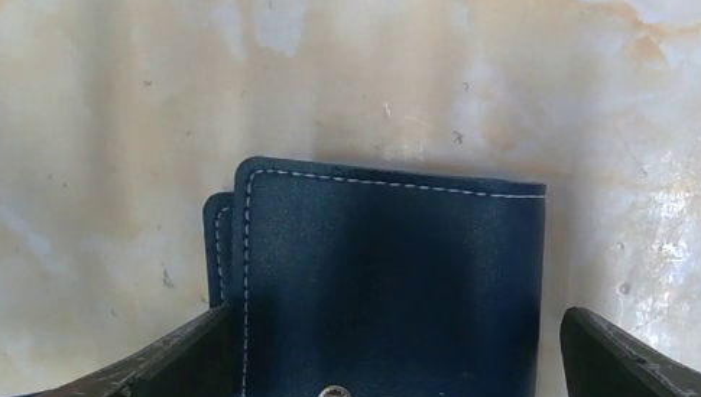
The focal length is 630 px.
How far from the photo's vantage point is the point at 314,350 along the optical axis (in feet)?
0.458

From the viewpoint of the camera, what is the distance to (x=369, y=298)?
136mm

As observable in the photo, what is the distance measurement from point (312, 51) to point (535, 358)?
3.54 inches

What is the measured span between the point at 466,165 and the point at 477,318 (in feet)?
0.124

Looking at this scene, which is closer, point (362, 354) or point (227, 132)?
point (362, 354)

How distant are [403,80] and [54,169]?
9.4 cm

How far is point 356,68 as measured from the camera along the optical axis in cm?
15.3

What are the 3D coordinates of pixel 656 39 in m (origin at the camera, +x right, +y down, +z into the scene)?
(0.070, -0.036, 0.138)

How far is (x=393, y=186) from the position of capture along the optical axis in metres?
0.134

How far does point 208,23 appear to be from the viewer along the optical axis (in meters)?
0.159

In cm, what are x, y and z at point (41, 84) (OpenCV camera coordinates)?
(-7.8, -2.9, 16.9)

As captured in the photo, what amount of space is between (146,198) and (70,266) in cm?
2.9

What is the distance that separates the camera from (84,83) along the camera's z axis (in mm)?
167

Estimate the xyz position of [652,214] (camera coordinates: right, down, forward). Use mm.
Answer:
(72, 4, 141)

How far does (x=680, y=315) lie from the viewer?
5.59 inches

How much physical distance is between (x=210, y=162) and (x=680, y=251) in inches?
4.61

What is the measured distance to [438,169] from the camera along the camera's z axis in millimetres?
151

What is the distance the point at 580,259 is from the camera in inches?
5.74

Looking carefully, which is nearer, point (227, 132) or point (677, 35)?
point (677, 35)

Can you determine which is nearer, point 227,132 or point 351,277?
point 351,277

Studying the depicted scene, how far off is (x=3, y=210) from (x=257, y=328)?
0.269 feet
